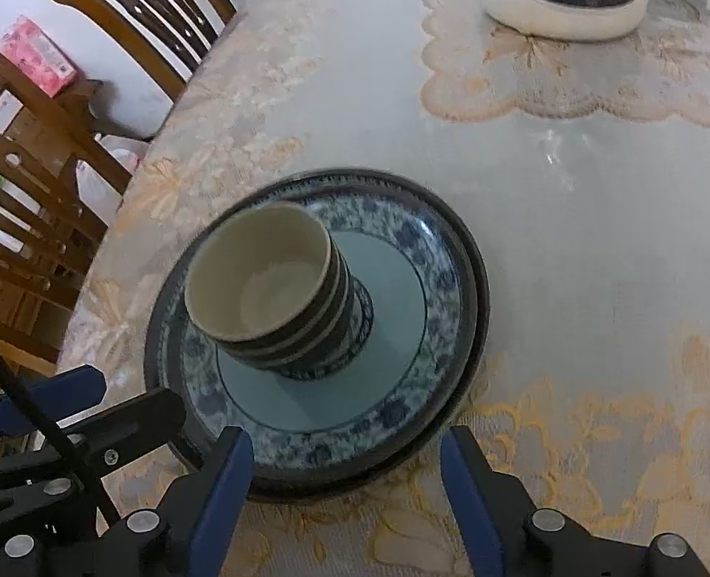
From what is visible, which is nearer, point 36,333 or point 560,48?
point 560,48

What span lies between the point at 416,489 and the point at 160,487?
134 mm

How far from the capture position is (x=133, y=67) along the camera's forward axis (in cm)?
133.8

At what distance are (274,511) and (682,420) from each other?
18.7 centimetres

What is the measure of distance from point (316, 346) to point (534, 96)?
23.1 centimetres

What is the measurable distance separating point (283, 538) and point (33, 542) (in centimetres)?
13.2

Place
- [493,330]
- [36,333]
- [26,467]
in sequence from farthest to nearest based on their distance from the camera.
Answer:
[36,333] → [493,330] → [26,467]

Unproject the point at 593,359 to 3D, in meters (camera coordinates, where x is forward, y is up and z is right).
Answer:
(0.172, -0.030, 0.106)

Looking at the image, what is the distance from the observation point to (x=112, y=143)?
1.343 metres

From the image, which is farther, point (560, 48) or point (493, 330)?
point (560, 48)

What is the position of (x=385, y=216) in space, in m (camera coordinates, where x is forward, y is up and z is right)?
(0.216, 0.036, 0.015)

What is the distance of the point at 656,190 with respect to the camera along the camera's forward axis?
20.3 centimetres

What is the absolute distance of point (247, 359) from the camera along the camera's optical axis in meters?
0.157

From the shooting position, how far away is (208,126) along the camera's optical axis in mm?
355

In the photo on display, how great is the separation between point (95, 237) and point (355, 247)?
1.953 ft

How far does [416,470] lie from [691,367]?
0.444 ft

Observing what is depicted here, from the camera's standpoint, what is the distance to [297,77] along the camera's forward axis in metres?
0.354

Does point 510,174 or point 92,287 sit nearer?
point 510,174

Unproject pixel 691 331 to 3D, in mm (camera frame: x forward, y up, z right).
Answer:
(162, -17, 158)

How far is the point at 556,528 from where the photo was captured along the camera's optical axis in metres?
0.074

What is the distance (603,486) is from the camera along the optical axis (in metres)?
0.145

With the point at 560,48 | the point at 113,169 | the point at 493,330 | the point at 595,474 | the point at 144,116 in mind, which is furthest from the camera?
the point at 144,116

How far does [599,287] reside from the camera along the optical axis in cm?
18.8
